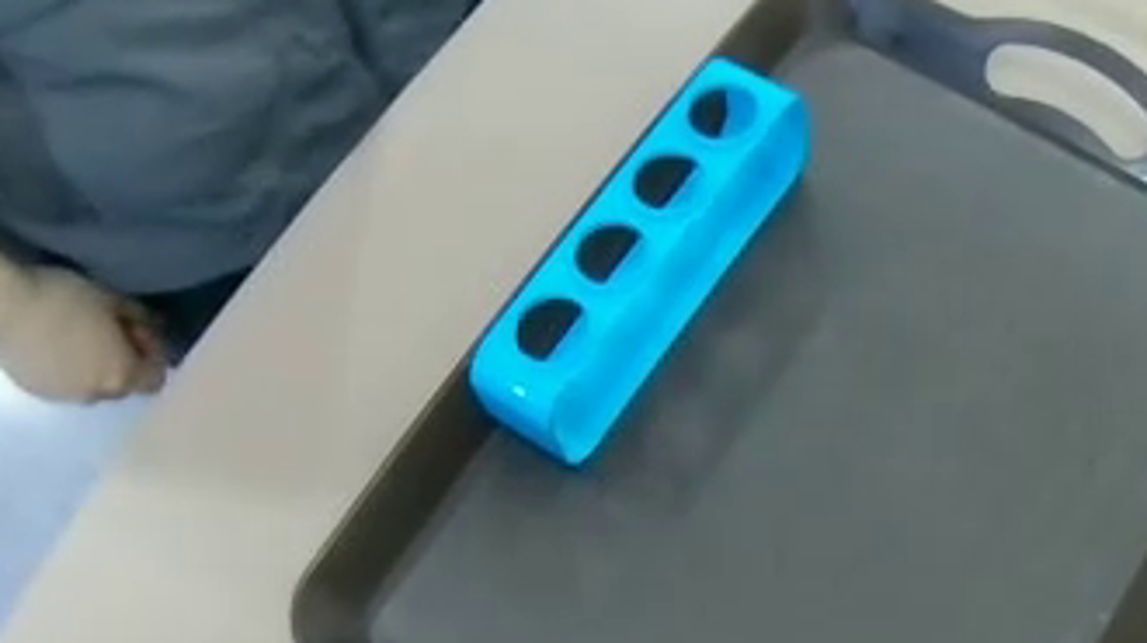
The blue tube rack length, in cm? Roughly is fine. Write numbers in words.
Seventeen centimetres.
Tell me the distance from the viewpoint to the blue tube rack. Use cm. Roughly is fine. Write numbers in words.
Forty-six centimetres.
